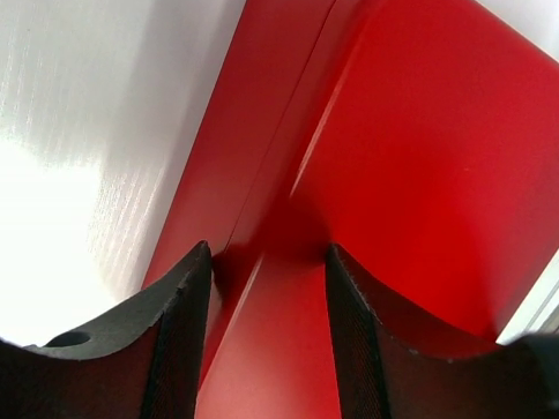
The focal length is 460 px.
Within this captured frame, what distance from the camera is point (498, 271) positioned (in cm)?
19.9

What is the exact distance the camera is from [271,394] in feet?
0.55

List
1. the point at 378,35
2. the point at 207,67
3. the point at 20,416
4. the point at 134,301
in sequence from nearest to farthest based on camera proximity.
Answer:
the point at 20,416, the point at 134,301, the point at 378,35, the point at 207,67

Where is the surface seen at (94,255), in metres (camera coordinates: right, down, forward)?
(-0.073, 0.018, 0.179)

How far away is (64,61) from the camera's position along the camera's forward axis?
0.14m

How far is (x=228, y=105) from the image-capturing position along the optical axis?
0.16 meters

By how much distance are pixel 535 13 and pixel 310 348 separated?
0.20 metres

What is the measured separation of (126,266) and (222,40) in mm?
98

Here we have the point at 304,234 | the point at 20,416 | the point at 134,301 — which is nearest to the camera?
the point at 20,416

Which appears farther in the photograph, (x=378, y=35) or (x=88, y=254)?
(x=88, y=254)

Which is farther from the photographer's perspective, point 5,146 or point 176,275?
point 5,146

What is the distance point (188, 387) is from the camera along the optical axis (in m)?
0.10

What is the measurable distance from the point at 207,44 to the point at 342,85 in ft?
0.21

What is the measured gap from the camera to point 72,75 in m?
0.14

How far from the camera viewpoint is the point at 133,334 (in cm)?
7.7

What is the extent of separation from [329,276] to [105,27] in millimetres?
104

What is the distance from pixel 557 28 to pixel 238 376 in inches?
9.58

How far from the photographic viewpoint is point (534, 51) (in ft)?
0.48

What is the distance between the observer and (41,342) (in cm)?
18.7

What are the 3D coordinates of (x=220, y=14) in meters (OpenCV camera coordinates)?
(-0.021, -0.068, 0.155)

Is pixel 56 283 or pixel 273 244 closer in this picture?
pixel 273 244

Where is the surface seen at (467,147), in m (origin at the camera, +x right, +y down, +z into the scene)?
(0.063, -0.021, 0.152)
